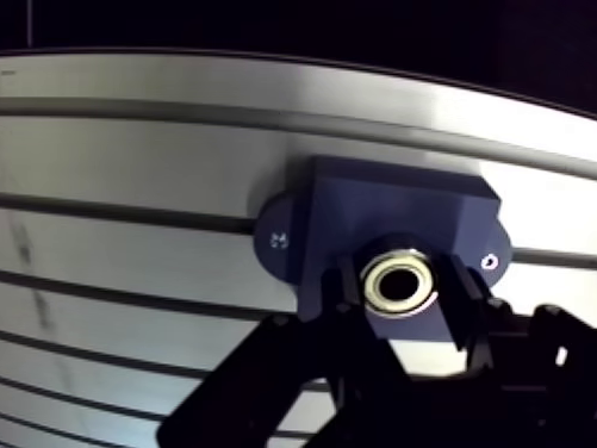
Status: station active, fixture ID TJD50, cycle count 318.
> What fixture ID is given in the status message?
TJD50
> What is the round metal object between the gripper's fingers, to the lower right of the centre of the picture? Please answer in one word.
Bearing
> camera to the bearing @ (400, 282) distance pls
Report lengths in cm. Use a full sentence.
From the viewpoint of this photo, the bearing @ (400, 282) is 18 cm away.
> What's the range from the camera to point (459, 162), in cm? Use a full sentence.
The distance between the camera and point (459, 162) comes out to 19 cm.
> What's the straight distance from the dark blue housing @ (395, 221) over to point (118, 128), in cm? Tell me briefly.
Straight-line distance, the dark blue housing @ (395, 221) to point (118, 128): 12 cm.
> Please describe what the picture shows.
A black gripper is positioned around a metal ring-shaped bearing at a dark blue housing, which rests on a silver slotted metal surface.
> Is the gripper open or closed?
Partly open, around the ring.
